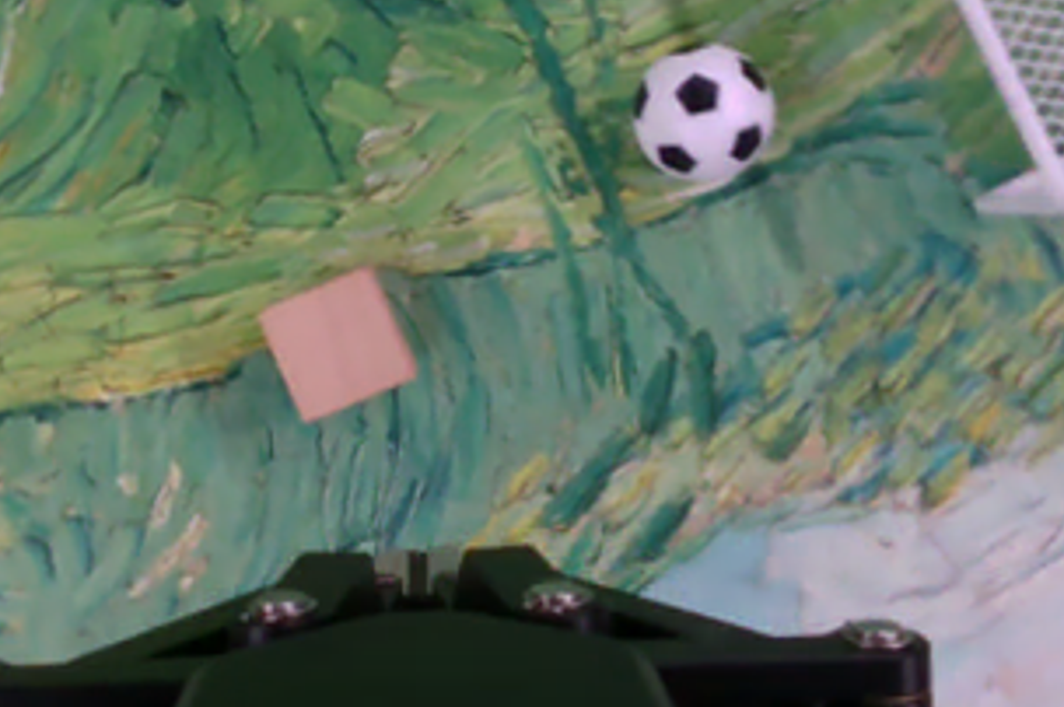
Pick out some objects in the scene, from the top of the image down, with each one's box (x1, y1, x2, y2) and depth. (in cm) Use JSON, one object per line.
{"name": "black and white soccer ball", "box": [634, 46, 777, 186], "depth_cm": 39.0}
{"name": "wooden block", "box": [259, 270, 416, 424], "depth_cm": 39.4}

